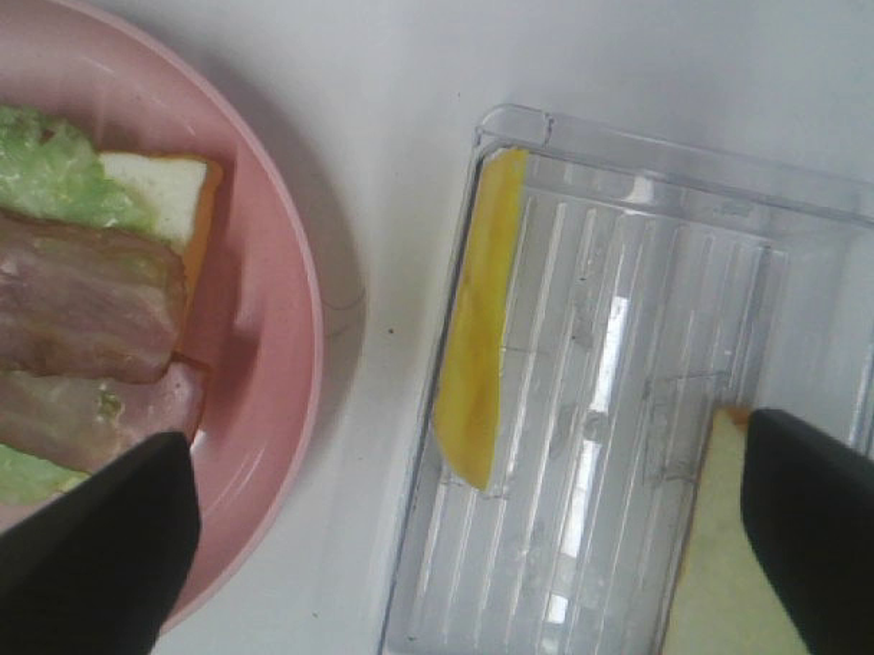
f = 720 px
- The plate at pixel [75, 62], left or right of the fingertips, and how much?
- left: 11.8 centimeters
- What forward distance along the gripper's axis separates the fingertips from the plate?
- 13.9 centimeters
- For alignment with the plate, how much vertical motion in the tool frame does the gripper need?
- up: 5.6 centimeters
